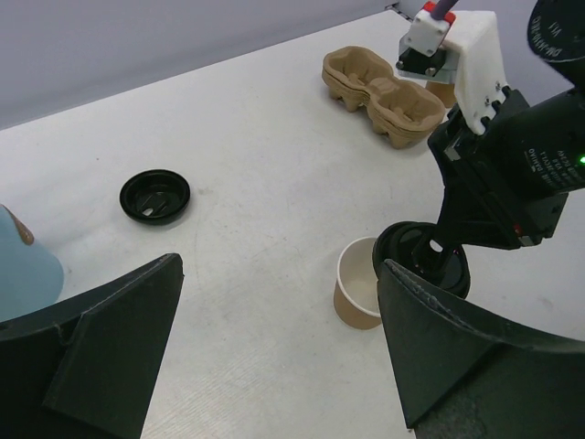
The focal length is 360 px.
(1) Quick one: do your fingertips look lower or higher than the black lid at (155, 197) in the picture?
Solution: In the picture, the fingertips appear lower than the black lid at (155, 197).
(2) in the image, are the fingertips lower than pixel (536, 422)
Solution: No.
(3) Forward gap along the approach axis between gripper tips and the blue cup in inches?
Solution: It's 4.1 in.
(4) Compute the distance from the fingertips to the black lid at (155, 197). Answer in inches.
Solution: 15.3 in.
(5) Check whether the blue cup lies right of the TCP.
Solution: no
